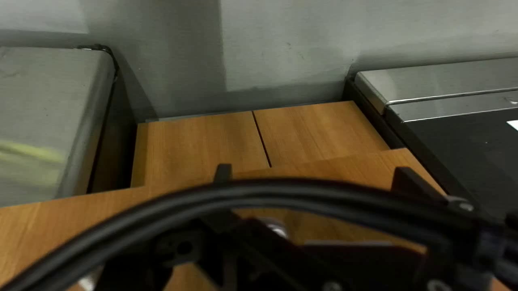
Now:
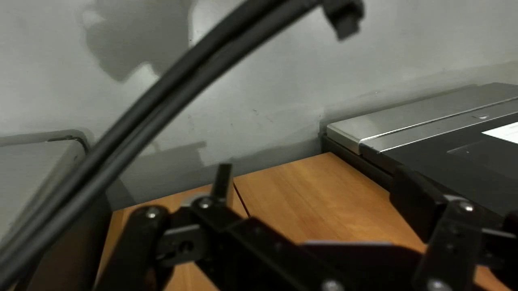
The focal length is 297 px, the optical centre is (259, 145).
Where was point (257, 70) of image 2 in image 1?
[302, 0]
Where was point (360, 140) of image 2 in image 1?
[387, 102]
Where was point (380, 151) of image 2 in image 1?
[404, 121]
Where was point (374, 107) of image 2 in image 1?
[410, 59]
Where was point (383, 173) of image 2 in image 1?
[399, 143]
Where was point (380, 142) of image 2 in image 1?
[406, 109]
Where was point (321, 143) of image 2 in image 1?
[344, 86]
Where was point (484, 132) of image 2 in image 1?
[509, 122]
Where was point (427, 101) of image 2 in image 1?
[466, 65]
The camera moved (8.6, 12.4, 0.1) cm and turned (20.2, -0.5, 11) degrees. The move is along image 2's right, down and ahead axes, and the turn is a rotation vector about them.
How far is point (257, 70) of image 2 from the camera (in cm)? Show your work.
Same point in image 1: (302, 0)
Lens distortion: small
With the camera's turn undone = (302, 0) rotated by (-20.2, 0.5, -11) degrees = (284, 109)
Parallax in y = 109 - 70 = 39 px
Pixels from centre = 109 - 145 = -36 px
Depth = (focal length × move down - pixels from centre × move ahead) / parallax = (297 × 12.4 - (-36) × 0.1) / 39 = (3682.8 - (-3.6)) / 39 = 3686.4 / 39 = 94.5 cm
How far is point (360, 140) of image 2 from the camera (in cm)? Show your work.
Same point in image 1: (387, 102)
Lens distortion: small
With the camera's turn undone = (387, 102) rotated by (-20.2, 0.5, -11) degrees = (389, 183)
Parallax in y = 183 - 140 = 43 px
Pixels from centre = 183 - 145 = 38 px
Depth = (focal length × move down - pixels from centre × move ahead) / parallax = (297 × 12.4 - 38 × 0.1) / 43 = (3682.8 - 3.8) / 43 = 3679 / 43 = 85.6 cm
